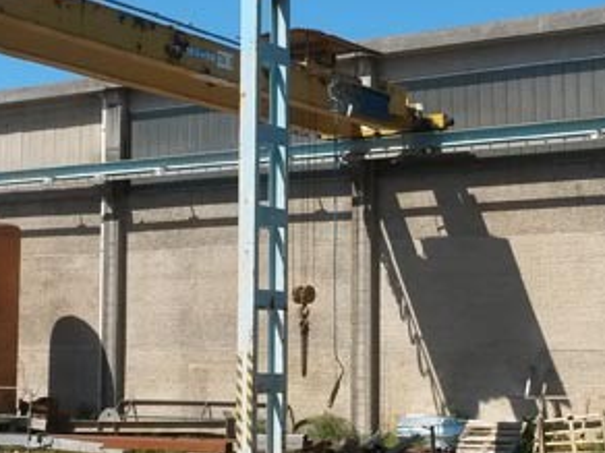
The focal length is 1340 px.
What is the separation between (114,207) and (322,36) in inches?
271

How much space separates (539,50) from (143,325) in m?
9.64

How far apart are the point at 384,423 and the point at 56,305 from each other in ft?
26.8

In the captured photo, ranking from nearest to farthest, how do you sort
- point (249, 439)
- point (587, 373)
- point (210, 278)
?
point (249, 439) → point (587, 373) → point (210, 278)

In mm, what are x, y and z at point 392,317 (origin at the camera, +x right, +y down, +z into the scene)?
(1609, 1630, 24003)

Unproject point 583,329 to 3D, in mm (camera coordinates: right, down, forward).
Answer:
(4620, 1706, 22144)

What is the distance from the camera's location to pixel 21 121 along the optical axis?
29259 mm

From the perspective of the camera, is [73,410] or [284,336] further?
[73,410]

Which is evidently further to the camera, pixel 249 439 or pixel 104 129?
pixel 104 129

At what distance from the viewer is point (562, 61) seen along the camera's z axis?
2271cm

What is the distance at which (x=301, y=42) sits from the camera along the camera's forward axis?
22.5 m

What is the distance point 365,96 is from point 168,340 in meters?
7.40

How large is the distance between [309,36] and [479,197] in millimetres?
4065

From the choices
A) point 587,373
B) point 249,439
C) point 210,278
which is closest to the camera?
point 249,439

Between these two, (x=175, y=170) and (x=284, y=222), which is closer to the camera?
(x=284, y=222)

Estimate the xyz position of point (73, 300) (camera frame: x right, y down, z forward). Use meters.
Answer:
(-4.79, 1.56, 28.01)

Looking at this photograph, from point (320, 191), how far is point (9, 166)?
7.97 meters

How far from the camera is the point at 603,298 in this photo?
865 inches

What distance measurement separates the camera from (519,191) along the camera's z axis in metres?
22.9

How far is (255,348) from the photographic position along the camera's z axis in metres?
11.2

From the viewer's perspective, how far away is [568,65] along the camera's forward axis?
2266 cm

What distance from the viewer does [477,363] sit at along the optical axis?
75.6 ft

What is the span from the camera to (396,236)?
24.1 m
